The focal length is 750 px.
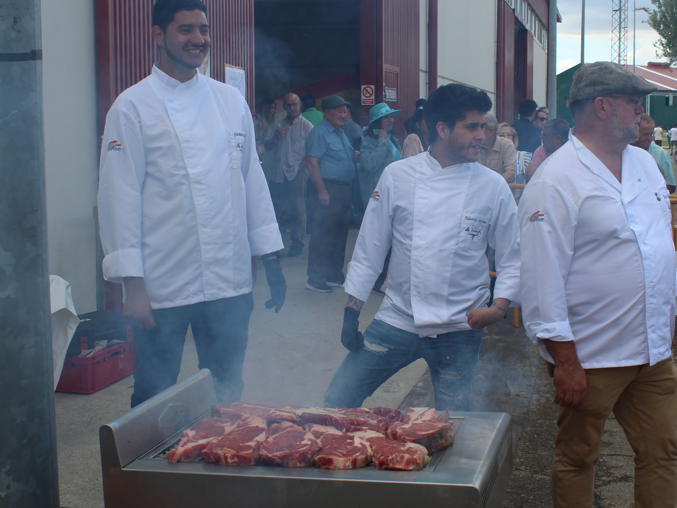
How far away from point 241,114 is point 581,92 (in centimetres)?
140

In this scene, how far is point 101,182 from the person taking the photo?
290 centimetres

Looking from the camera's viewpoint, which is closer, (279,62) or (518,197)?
(518,197)

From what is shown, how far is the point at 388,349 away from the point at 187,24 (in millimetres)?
1507

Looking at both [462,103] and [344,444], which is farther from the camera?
[462,103]

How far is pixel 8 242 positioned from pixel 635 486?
227cm

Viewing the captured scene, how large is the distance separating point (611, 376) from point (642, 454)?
1.20 ft

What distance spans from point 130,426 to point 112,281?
1468 millimetres

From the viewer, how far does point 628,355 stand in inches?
100

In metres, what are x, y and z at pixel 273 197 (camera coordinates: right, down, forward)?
(-0.88, -0.77, 10.24)

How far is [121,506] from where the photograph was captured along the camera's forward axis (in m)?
2.16

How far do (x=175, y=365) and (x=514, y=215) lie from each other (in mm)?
1541

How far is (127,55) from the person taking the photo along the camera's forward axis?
5.61m

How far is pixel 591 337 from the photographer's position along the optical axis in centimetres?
257

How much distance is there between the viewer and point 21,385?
1.99m

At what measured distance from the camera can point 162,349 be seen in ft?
10.2

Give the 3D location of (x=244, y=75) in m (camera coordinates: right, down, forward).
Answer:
(-0.92, -1.74, 7.38)

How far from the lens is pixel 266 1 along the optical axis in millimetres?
18622

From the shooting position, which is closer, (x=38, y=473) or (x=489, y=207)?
(x=38, y=473)

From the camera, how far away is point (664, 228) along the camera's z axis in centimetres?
263

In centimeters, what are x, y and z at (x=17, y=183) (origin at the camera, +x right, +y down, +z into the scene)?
(-80, -18, 193)

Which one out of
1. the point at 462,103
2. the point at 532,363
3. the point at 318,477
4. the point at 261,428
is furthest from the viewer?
the point at 532,363

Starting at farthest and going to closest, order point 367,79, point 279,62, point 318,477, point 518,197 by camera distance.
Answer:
1. point 279,62
2. point 367,79
3. point 518,197
4. point 318,477
